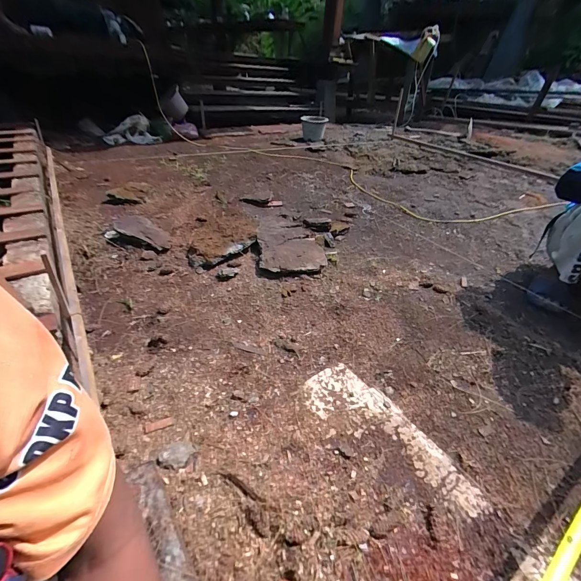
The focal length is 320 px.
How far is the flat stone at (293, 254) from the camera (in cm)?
135.7
